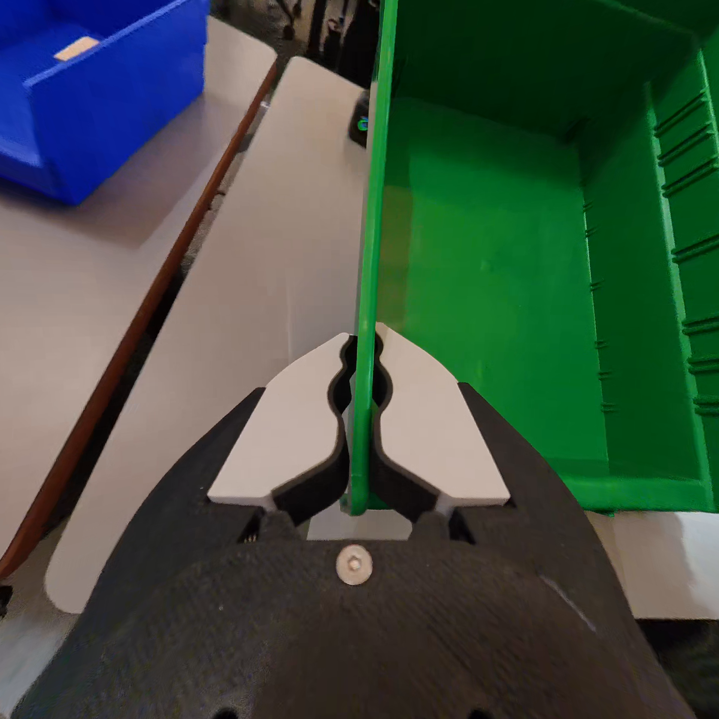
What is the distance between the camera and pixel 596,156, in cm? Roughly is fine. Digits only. 24
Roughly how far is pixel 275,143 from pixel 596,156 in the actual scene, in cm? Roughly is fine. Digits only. 37
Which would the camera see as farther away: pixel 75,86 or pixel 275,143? pixel 275,143
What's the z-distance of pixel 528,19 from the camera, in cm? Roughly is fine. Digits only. 18
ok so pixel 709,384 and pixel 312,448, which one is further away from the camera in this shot pixel 709,384
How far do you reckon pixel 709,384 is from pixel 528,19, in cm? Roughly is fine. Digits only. 24
